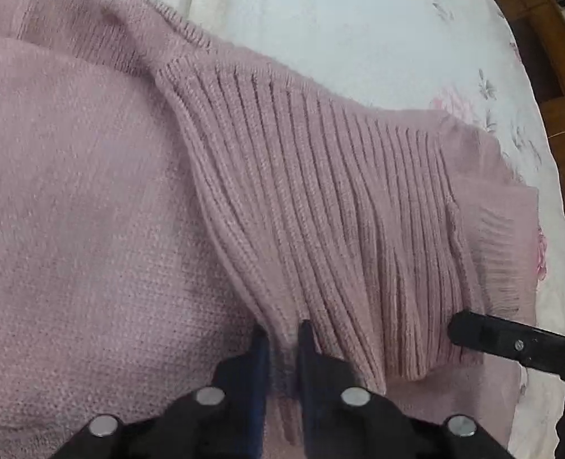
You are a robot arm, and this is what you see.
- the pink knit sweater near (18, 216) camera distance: 8.5 centimetres.
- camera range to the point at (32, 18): 9.0 centimetres.
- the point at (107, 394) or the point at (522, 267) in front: The point at (107, 394).
